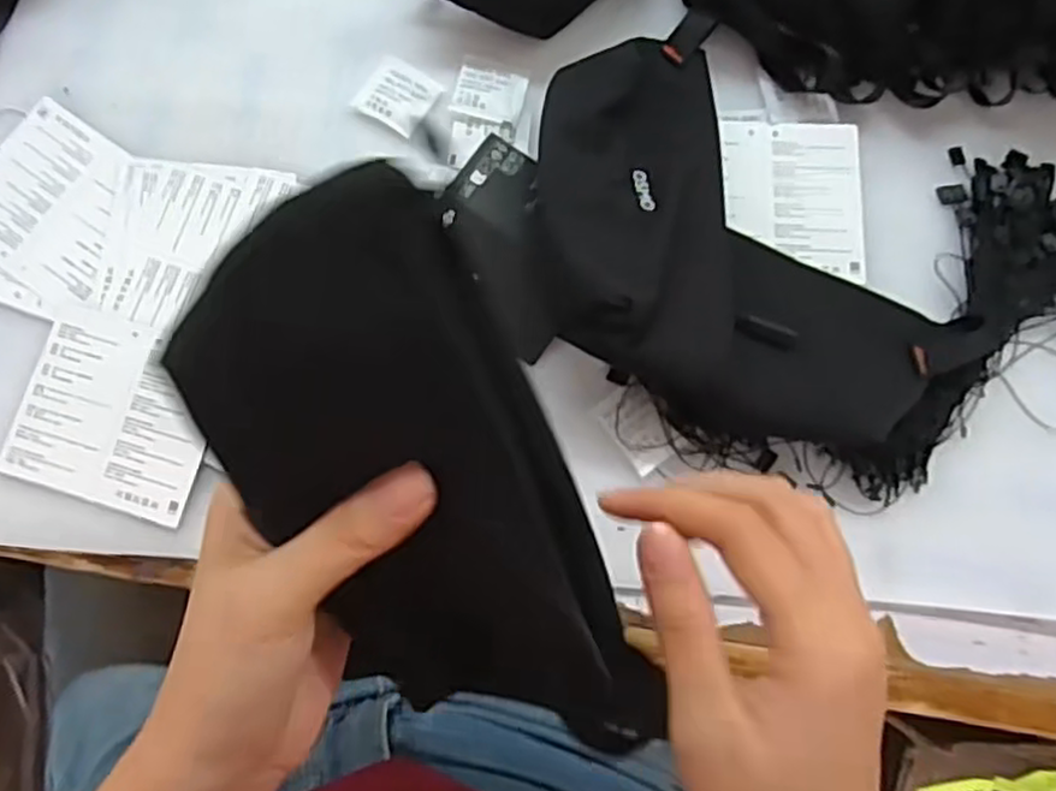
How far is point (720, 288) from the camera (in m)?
0.367
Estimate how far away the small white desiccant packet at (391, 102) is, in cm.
46.2
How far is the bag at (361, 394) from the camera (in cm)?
23.9
